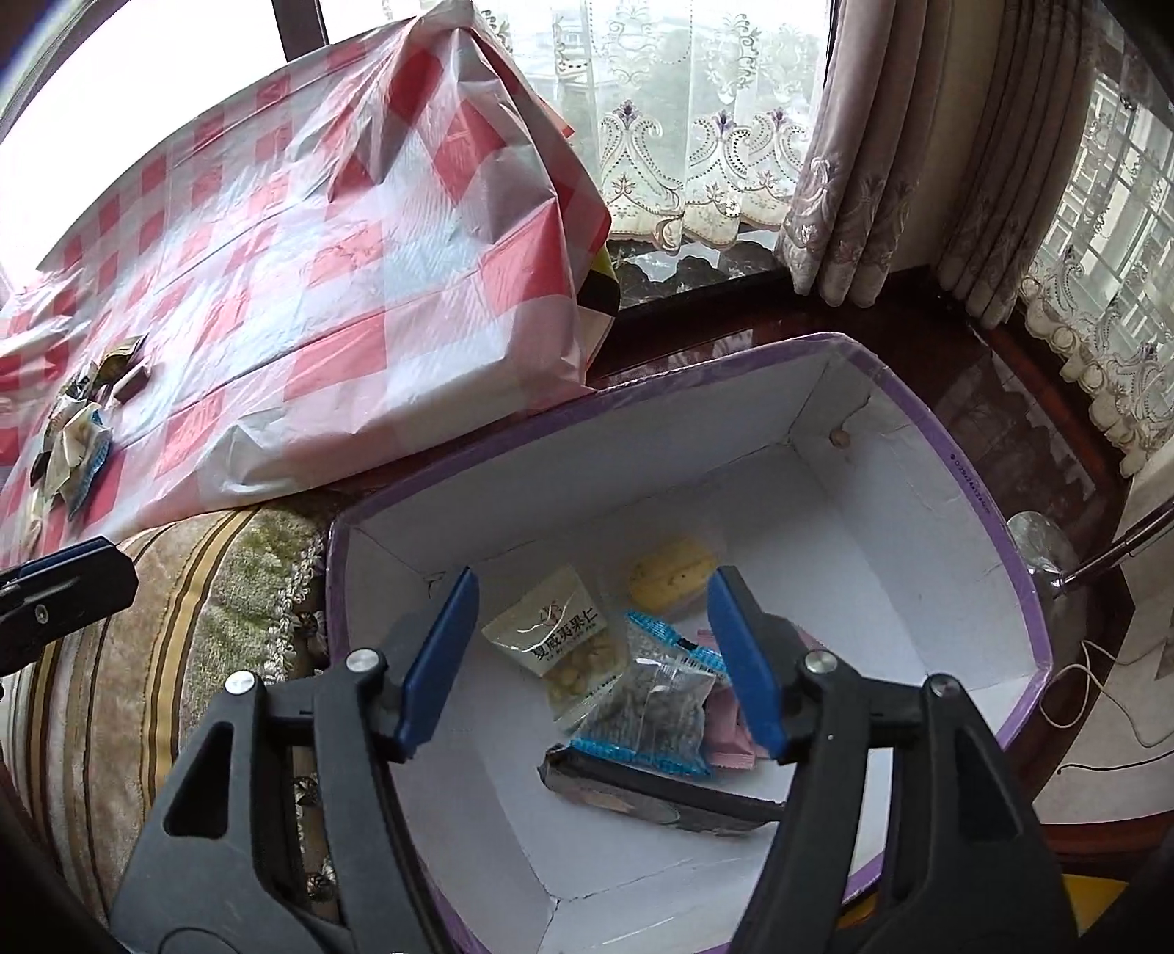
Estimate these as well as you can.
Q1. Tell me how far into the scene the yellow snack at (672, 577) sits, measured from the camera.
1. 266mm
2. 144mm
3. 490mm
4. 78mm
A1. 1

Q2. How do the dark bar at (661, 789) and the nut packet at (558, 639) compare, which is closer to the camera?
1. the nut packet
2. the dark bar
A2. 2

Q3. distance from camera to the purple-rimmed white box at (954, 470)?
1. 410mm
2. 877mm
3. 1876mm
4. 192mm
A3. 4

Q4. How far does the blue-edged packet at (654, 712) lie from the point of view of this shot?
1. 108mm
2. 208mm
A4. 2

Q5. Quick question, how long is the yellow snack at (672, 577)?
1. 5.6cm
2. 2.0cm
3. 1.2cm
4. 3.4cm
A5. 1

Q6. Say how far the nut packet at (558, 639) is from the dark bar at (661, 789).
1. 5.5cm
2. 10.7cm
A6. 2

